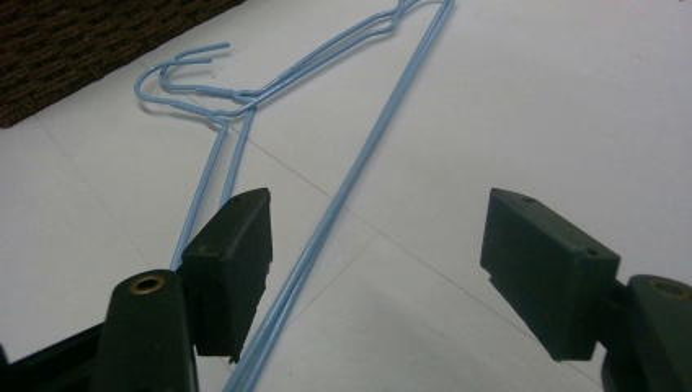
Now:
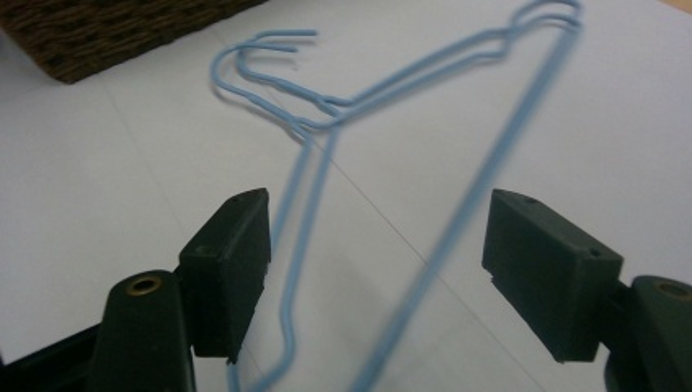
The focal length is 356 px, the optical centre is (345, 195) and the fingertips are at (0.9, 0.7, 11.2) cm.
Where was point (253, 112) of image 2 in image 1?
[177, 116]
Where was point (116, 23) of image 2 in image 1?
[45, 65]
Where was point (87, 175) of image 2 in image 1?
[26, 195]
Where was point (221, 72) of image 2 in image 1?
[146, 89]
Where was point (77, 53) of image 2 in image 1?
[10, 97]
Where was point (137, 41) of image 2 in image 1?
[68, 80]
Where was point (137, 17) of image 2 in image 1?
[64, 57]
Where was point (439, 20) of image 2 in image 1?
[337, 15]
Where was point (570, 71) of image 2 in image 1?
[450, 31]
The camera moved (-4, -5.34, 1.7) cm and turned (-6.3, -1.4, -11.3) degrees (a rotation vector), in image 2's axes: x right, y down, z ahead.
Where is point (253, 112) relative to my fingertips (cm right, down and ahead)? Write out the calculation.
Match in image 1: (177, 116)
Lens distortion: small
Without the rotation = (177, 116) rotated by (6.3, 1.4, 11.3) degrees = (205, 43)
Shift in y = 43 − 112 = -69 px
Pixels from centre = 43 − 195 = -152 px
Depth = (focal length × move down − pixels from centre × move ahead) ÷ shift = (356 × (-5.34) − (-152) × 1.7) ÷ (-69) = (-1901.04 − (-258.4)) ÷ (-69) = -1642.64 ÷ (-69) = 23.8 cm
Right of the camera = (x − centre x) × depth ÷ focal length = (253 − 345) × 23.8 ÷ 356 = -6.2 cm
Down from the camera = (y − centre y) × depth ÷ focal length = (112 − 195) × 23.8 ÷ 356 = -5.5 cm
Offset = (right, down, depth) − fingertips = (-6.2, -5.5, 23.8) − (0.9, 0.7, 11.2) = (-7.1, -6.2, 12.6) cm
Between the fingers? no
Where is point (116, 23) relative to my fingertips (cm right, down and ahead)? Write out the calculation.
Match in image 1: (45, 65)
Lens distortion: small
Without the rotation = (45, 65) rotated by (6.3, 1.4, 11.3) degrees = (79, -37)
Shift in y = -37 − 23 = -60 px
Pixels from centre = -37 − 195 = -232 px
Depth = (focal length × move down − pixels from centre × move ahead) ÷ shift = (356 × (-5.34) − (-232) × 1.7) ÷ (-60) = (-1901.04 − (-394.4)) ÷ (-60) = -1506.64 ÷ (-60) = 25.1 cm
Right of the camera ≈ -16.3 cm
Down from the camera ≈ -12.3 cm
Offset = (right, down, depth) − fingertips = (-16.3, -12.3, 25.1) − (0.9, 0.7, 11.2) = (-17.2, -13.0, 13.9) cm
Between the fingers? no
